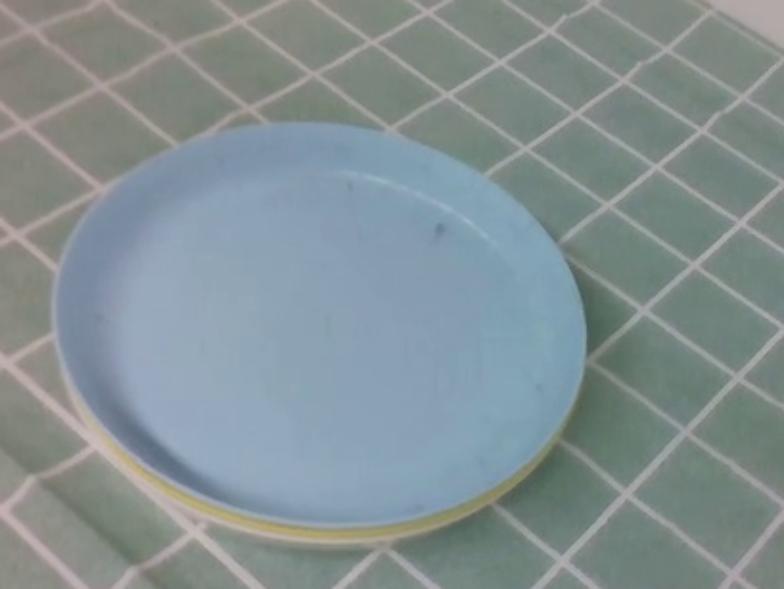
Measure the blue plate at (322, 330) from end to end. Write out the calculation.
Real size ≈ 19.0 cm
Edges: (56, 333), (585, 333)
Size in the image = 585 - 56 = 529 px
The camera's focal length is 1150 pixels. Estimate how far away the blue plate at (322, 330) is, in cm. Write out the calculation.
Depth = focal length · real size / size in the image = 1150 · 19.0 / 529 = 41.3 cm
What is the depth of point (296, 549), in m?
0.385
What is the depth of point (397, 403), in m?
0.423
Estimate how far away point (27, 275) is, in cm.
43.7
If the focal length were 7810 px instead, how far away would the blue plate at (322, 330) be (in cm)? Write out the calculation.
Depth = focal length · real size / size in the image = 7810 · 19.0 / 529 = 280.5 cm
